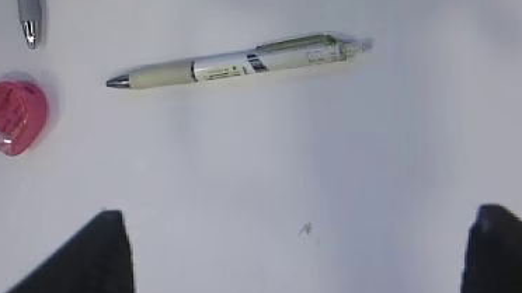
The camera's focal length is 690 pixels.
In order to align with the pen located at (317, 49), should the arm translate left or right? Format: JSON
=> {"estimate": "right"}
